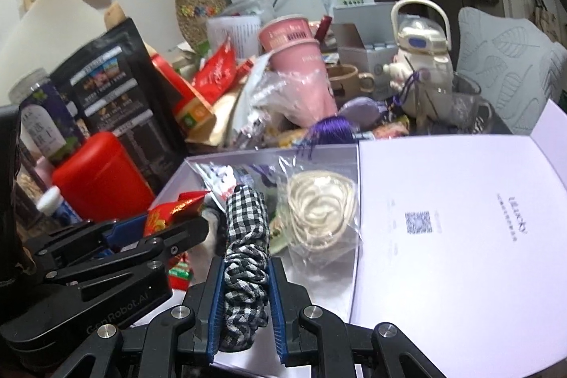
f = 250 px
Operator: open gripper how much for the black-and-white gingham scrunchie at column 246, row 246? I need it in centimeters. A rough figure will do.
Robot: About 2 centimeters across.
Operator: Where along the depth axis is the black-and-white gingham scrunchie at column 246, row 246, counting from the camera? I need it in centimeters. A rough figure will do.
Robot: Somewhere near 12 centimeters.
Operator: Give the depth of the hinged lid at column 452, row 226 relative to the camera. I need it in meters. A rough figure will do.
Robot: It's about 0.12 meters away.
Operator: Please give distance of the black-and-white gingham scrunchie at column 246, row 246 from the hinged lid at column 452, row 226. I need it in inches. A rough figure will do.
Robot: Somewhere around 5 inches.
